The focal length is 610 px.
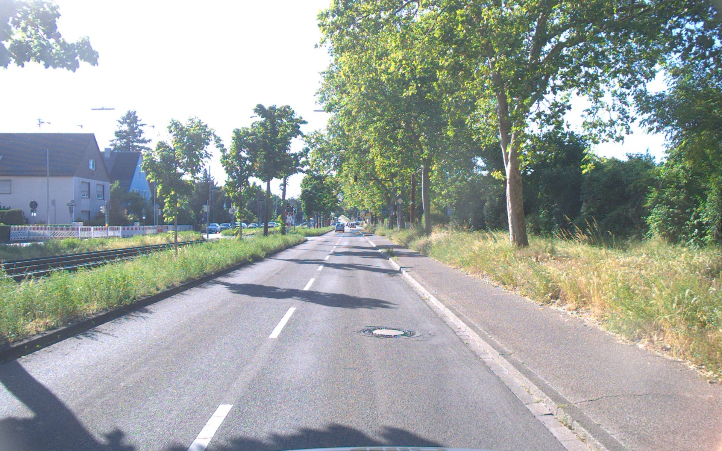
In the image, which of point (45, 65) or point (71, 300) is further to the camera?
point (45, 65)

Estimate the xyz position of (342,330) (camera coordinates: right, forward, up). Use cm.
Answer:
(-36, 866, -148)

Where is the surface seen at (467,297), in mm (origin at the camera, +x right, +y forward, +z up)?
(2012, 12068, -1434)

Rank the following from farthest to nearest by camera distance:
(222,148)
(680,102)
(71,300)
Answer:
(222,148) > (680,102) > (71,300)

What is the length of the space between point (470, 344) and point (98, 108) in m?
40.8

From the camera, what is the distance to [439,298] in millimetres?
12026

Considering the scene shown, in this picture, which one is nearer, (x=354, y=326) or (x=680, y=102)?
(x=354, y=326)

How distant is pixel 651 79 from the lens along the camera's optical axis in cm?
1875

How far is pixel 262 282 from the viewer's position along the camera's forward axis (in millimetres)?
15677

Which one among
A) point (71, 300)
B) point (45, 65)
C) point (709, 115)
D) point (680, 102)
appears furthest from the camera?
point (680, 102)

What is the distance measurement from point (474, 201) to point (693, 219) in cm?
2710

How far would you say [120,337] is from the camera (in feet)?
26.6

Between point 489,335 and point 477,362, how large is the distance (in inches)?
56.3

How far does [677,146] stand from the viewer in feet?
47.2

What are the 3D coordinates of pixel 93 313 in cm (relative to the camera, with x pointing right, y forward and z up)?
(-416, 925, -133)

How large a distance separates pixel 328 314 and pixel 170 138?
1022 centimetres

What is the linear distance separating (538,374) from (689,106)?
11.7 meters

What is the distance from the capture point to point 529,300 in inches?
446

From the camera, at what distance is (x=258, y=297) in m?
12.6

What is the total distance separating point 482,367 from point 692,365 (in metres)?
2.11

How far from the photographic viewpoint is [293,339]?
8049 mm

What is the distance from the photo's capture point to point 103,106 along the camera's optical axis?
4235 cm

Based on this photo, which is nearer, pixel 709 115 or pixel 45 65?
pixel 45 65
